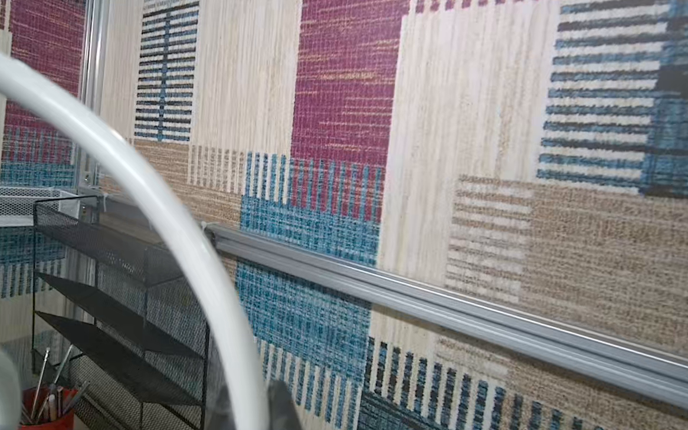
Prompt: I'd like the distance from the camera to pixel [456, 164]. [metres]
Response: 0.454 metres

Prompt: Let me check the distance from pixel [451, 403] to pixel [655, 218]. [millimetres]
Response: 245 millimetres

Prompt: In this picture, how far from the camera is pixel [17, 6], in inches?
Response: 23.0 inches

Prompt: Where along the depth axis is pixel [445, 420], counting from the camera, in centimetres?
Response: 48.0 centimetres

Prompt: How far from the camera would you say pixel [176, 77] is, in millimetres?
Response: 624 millimetres

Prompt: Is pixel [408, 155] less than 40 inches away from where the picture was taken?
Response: yes

